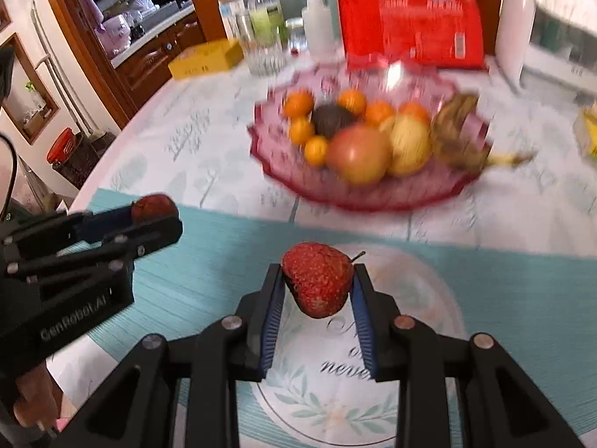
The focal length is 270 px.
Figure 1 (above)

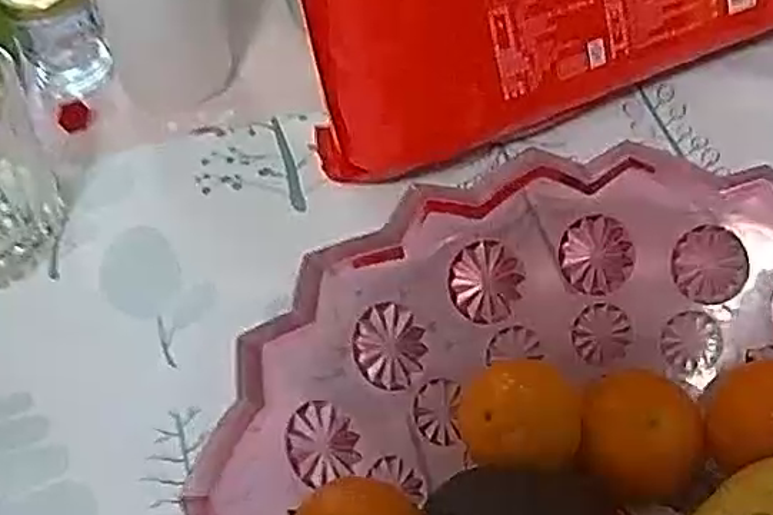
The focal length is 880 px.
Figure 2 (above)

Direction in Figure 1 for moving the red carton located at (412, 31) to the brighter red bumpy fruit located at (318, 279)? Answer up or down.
down
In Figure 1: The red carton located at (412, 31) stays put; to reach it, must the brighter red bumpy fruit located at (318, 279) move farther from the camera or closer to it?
farther
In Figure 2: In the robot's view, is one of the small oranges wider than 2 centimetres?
yes
